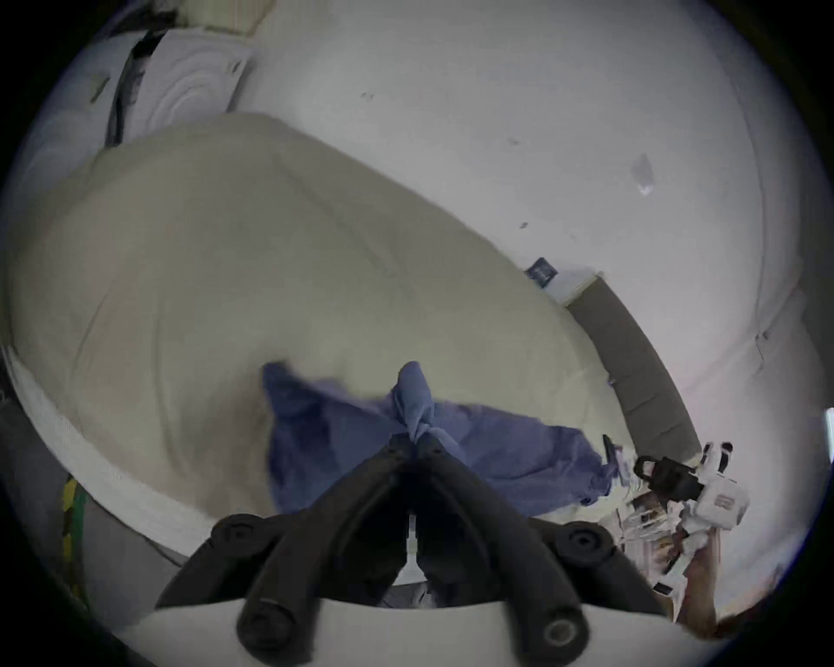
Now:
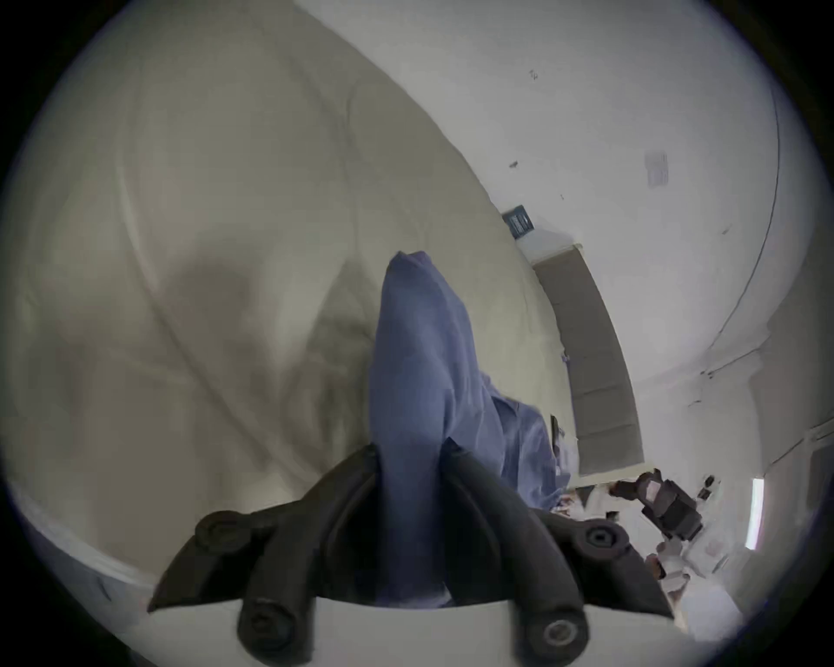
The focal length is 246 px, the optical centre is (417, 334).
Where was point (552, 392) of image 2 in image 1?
[600, 414]
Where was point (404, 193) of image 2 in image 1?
[452, 307]
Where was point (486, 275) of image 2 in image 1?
[519, 340]
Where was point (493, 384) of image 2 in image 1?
[536, 418]
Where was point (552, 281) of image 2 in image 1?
[585, 315]
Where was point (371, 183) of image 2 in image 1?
[433, 311]
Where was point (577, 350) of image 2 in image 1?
[620, 371]
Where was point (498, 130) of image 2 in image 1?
[501, 199]
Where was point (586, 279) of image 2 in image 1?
[614, 303]
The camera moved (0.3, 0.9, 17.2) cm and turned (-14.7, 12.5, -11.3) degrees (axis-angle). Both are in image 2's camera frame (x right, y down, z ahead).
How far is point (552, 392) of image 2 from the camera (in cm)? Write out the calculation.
Same point in image 1: (600, 414)
Lens distortion: too large to triangulate
Depth by eye ~ 67.5 cm
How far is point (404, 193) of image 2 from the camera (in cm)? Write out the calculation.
Same point in image 1: (452, 307)
Lens distortion: too large to triangulate
Depth by eye ~ 27.1 cm
